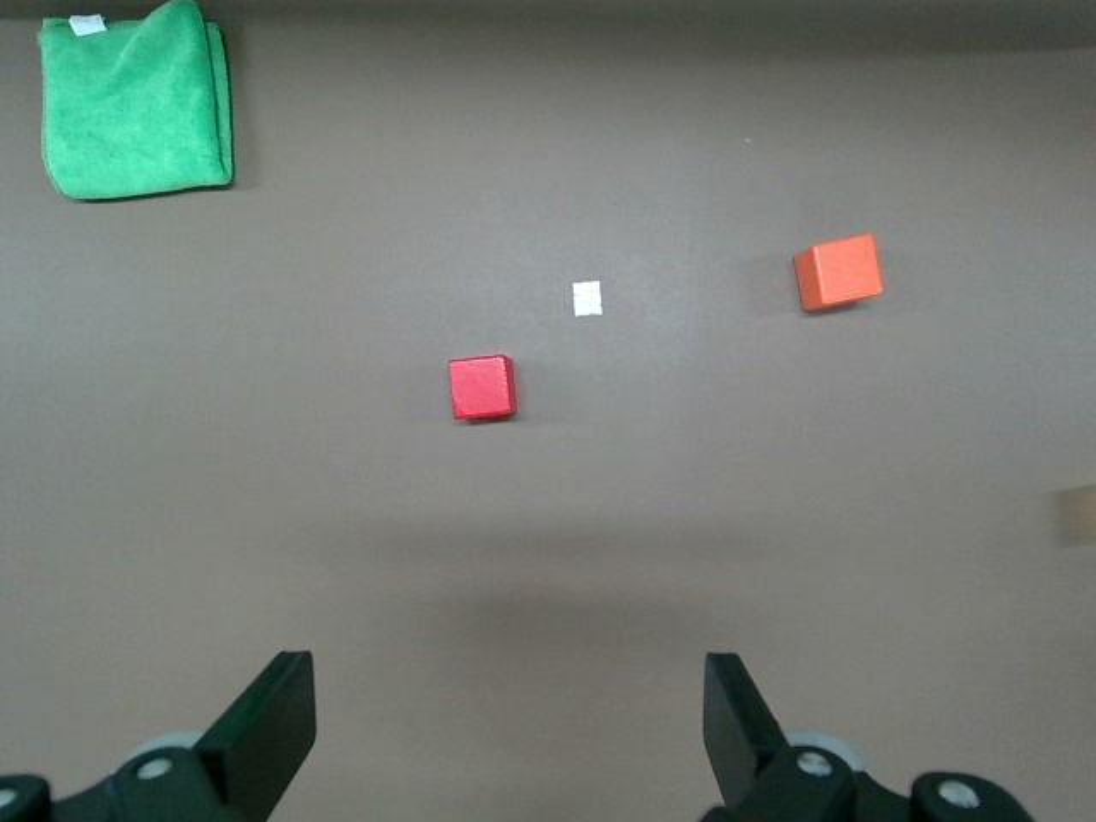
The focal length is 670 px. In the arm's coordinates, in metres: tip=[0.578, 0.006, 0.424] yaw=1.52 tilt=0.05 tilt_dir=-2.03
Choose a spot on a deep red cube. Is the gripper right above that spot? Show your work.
Deep red cube: pixel (482, 389)
Spot straight below the gripper: (566, 455)
Offset right in the picture ≈ -0.067 m
Offset up in the picture ≈ 0.061 m
Picture right, in the arm's axes = (cos(yaw), sin(yaw)) = (cos(1.52), sin(1.52)) = (0.051, 0.999)
Picture up, in the arm's axes = (-sin(yaw), cos(yaw)) = (-0.999, 0.051)
Move = offset right × picture right + offset up × picture up = -0.067 × (0.051, 0.999) + 0.061 × (-0.999, 0.051) = (-0.064, -0.064) m
Target = tip + move = (0.578, 0.006) + (-0.064, -0.064) = (0.514, -0.058) m
Distance to move = √((-0.064)² + (-0.064)²) = 0.091 m
Lined up (within 0.02 m)? 0.091 ≥ 0.02, so no
